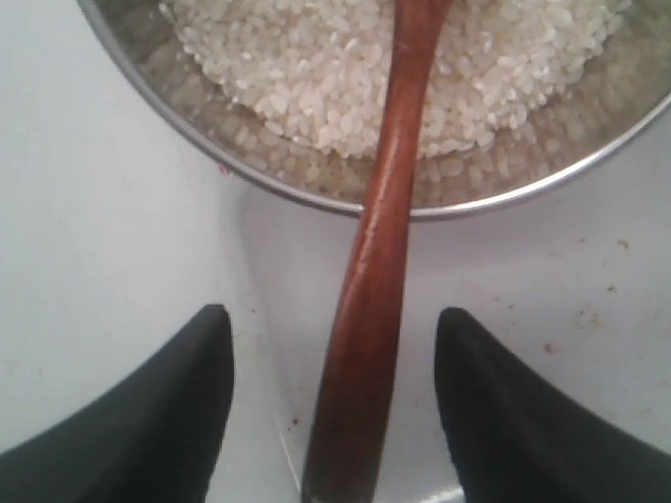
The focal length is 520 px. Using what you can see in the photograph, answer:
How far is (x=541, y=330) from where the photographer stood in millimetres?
192

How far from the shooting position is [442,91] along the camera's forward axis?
12.7 cm

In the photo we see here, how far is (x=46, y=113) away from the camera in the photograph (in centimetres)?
17.0

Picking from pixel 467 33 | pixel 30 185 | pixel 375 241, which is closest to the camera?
pixel 375 241

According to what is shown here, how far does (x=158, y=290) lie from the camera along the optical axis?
7.27 inches

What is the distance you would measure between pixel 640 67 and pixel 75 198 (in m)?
0.168

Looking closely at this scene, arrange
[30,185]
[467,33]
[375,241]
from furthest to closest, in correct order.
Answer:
[30,185] → [467,33] → [375,241]

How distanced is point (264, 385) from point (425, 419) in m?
0.062

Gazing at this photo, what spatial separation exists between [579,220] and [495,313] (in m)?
0.043

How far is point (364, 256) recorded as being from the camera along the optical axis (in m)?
0.099

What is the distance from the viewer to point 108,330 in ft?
0.616

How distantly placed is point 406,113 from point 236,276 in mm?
101

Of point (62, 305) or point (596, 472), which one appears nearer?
point (596, 472)

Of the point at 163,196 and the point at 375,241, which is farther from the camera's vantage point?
the point at 163,196

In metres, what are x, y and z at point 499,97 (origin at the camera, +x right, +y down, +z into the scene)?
(0.040, -0.037, 0.126)

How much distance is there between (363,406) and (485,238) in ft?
0.327

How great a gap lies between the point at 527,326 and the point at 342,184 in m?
0.113

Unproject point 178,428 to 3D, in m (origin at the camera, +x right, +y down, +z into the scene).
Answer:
(-0.025, 0.028, 0.086)

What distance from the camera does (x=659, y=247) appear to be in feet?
0.609

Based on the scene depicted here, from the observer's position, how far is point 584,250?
7.29 inches

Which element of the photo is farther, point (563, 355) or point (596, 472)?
point (563, 355)

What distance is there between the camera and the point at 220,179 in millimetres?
176

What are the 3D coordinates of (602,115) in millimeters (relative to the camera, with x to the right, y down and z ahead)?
(57, -29, 112)
